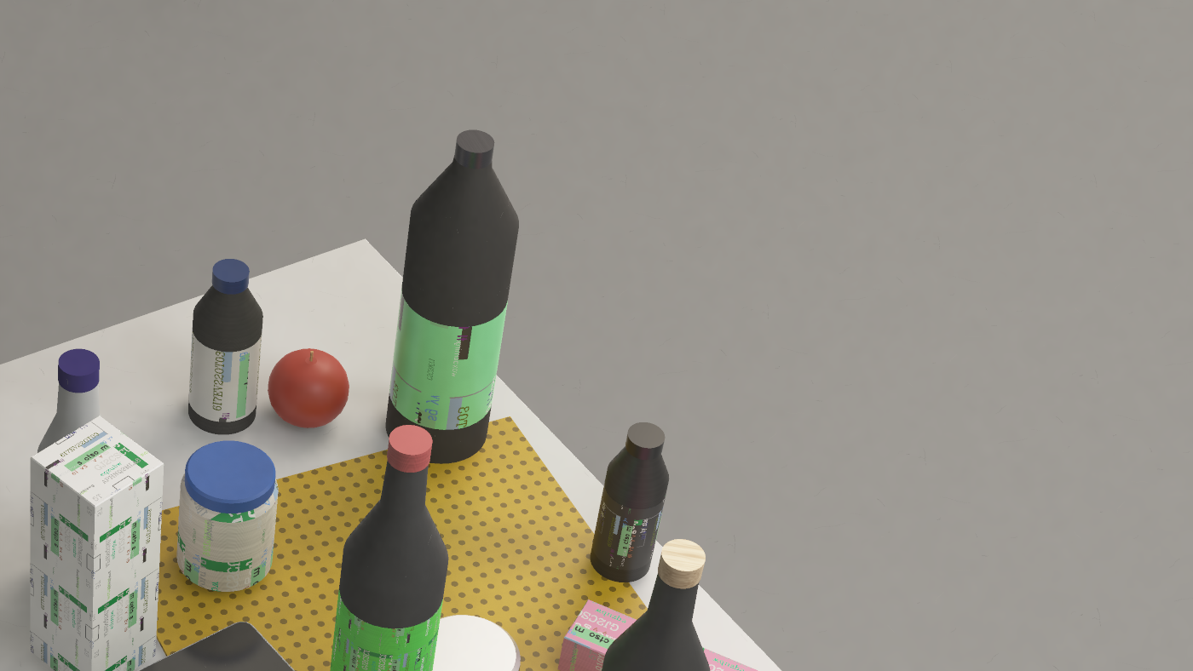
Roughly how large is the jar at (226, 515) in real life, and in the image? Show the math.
Real size ≈ 12.0 cm
Edges: (220, 591), (233, 441)
Apparent size = √((233 - 220)² + (591 - 441)²) = 151 px
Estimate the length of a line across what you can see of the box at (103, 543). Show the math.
Real size ≈ 9.4 cm
Edges: (30, 543), (159, 543)
Apparent size = 159 - 30 = 129 px
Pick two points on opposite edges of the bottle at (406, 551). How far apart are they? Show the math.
Real size ≈ 7.4 cm
Edges: (344, 544), (448, 556)
Apparent size = √((448 - 344)² + (556 - 544)²) = 105 px
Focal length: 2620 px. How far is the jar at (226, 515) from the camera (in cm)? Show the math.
Distance from the camera = focal length × real size / apparent size = 2620 × 12.0 / 151 = 208.2 cm
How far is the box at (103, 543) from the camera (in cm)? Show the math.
Distance from the camera = focal length × real size / apparent size = 2620 × 9.4 / 129 = 190.9 cm
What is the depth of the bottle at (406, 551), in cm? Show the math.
Distance from the camera = focal length × real size / apparent size = 2620 × 7.4 / 105 = 184.6 cm
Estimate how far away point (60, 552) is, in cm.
191.2
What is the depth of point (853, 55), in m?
4.239
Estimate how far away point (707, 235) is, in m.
3.830
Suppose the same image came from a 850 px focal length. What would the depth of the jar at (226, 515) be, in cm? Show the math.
Distance from the camera = focal length × real size / apparent size = 850 × 12.0 / 151 = 67.5 cm
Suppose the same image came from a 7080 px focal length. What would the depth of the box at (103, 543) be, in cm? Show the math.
Distance from the camera = focal length × real size / apparent size = 7080 × 9.4 / 129 = 515.9 cm
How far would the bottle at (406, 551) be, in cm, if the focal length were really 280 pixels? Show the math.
Distance from the camera = focal length × real size / apparent size = 280 × 7.4 / 105 = 19.7 cm
